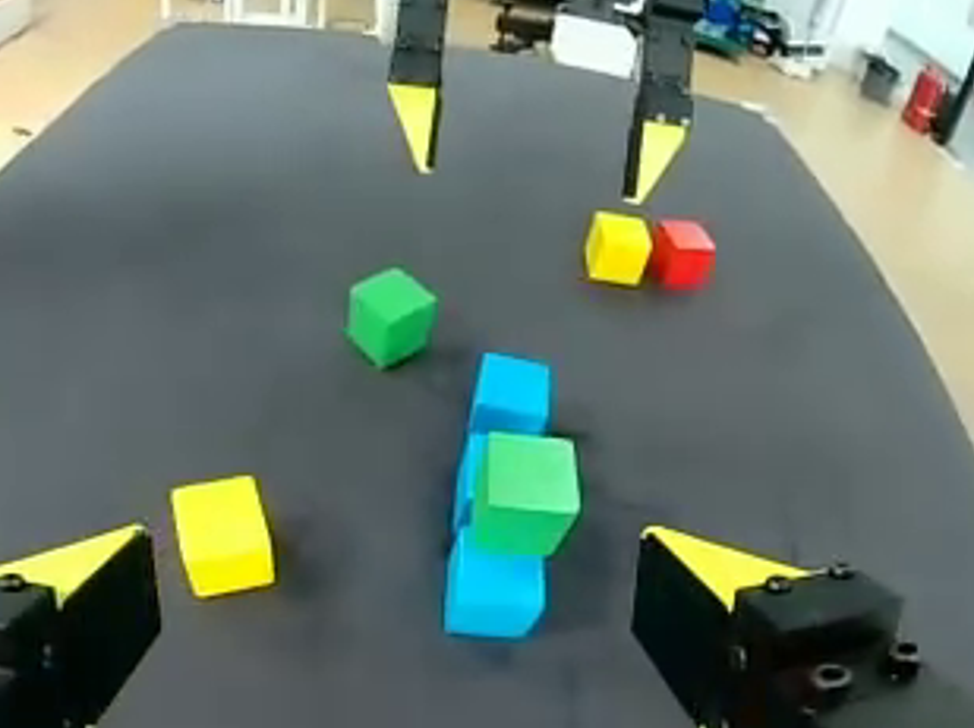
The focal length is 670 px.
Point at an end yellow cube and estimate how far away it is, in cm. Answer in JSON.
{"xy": [622, 247], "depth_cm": 37.7}
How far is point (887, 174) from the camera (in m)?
2.645
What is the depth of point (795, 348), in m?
0.365
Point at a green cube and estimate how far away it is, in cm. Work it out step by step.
Position in the image: (389, 326)
Opposite edges: (358, 284), (423, 349)
Span in pixels = √((423 - 358)² + (349 - 284)²) = 92 px
Real span ≈ 4.4 cm
Depth = focal length × real span / span in pixels = 670 × 4.4 / 92 = 32.0 cm
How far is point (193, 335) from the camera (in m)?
0.314
